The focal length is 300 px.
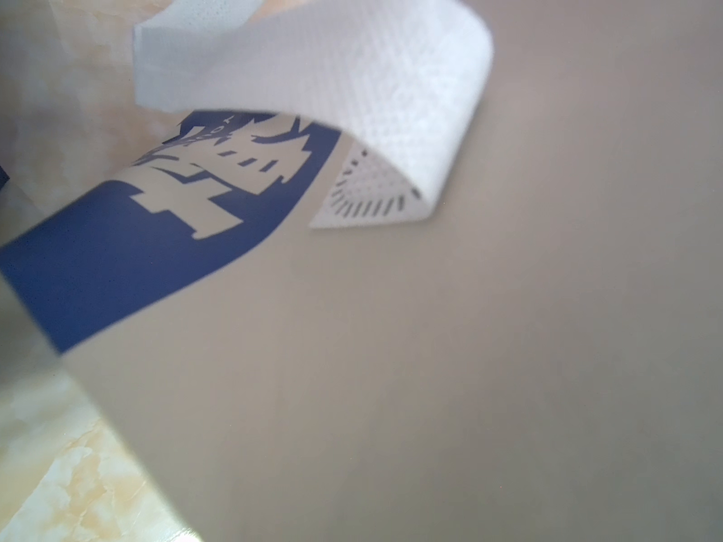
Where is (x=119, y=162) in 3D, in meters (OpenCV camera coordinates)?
(-0.165, -0.069, 0.190)

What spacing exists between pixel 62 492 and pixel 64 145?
189mm

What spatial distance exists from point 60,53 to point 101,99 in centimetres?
3.4

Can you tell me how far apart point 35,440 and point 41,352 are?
0.140 feet

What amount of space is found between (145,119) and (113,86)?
1.07 inches

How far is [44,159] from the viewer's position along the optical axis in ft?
0.548

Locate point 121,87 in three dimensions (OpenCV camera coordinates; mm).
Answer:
(-172, -122, 198)

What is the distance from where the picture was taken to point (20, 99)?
0.540ft

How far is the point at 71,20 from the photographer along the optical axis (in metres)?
0.186

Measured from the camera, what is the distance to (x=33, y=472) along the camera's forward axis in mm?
147

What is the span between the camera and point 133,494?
169 millimetres

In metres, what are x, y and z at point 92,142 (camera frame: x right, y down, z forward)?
(-0.178, -0.080, 0.183)

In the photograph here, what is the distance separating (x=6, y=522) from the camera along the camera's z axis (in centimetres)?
13.9

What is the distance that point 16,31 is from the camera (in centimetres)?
16.8

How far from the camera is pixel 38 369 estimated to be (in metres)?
0.153

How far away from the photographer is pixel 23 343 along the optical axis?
0.495ft

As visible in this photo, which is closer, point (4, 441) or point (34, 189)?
point (4, 441)

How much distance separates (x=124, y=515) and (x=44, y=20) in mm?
296

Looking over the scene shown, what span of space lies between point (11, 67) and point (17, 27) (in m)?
0.028
